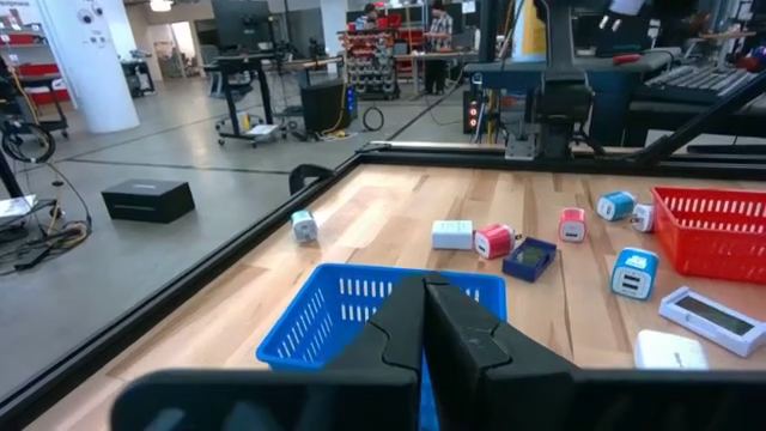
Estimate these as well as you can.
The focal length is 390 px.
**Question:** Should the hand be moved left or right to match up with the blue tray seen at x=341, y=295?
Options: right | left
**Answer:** left

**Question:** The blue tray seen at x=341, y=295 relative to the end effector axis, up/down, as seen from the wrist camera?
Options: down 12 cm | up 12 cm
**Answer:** down 12 cm

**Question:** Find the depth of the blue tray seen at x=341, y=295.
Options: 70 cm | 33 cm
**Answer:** 33 cm

